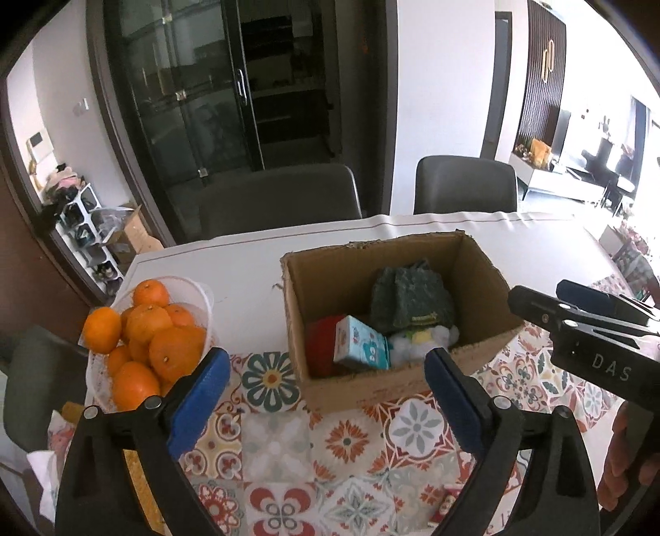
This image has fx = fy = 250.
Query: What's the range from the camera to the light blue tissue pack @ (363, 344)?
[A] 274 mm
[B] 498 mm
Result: A
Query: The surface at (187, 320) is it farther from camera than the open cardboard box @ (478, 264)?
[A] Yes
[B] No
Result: A
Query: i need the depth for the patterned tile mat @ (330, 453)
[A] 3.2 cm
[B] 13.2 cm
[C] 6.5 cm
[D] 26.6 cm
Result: D
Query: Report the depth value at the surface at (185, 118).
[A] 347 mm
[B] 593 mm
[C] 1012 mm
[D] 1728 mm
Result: C
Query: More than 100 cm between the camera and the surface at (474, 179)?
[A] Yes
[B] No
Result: B
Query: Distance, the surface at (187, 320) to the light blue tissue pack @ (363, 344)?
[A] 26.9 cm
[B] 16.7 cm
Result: A
